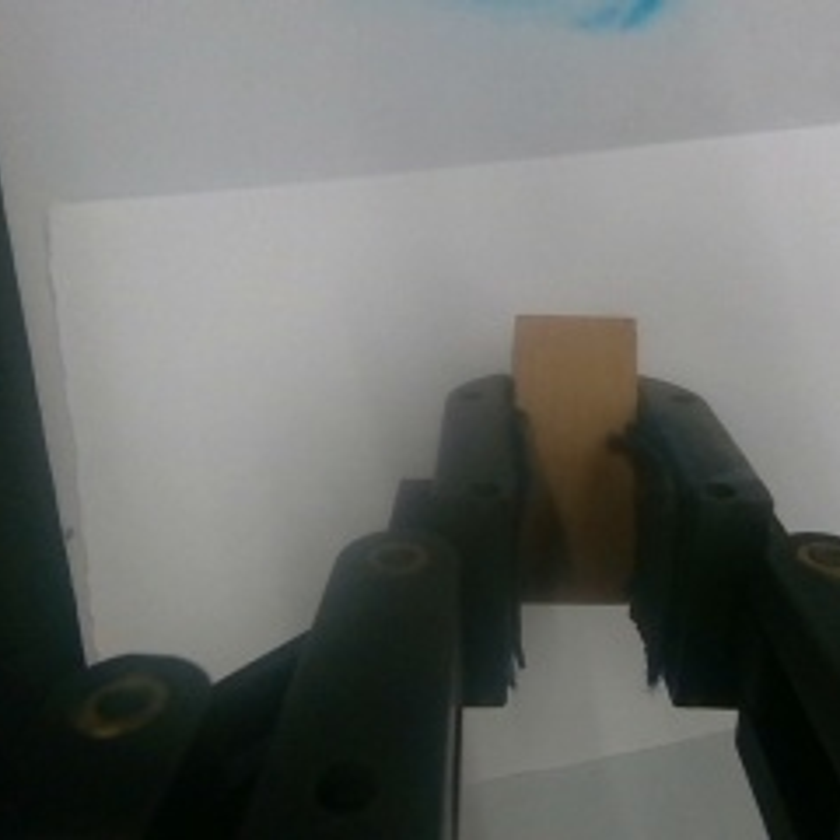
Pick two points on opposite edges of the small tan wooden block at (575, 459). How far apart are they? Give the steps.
Real span: about 3.6 cm
Opposite edges: (575, 320), (575, 600)
Span in pixels = 600 - 320 = 280 px
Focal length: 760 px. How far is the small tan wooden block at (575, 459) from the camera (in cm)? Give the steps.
Distance from the camera = focal length * real span / span in pixels = 760 * 3.6 / 280 = 9.8 cm
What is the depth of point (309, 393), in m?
0.126
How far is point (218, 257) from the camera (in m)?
0.127
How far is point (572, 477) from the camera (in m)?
0.097
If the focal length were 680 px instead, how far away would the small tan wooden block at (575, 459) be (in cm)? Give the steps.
Distance from the camera = focal length * real span / span in pixels = 680 * 3.6 / 280 = 8.7 cm
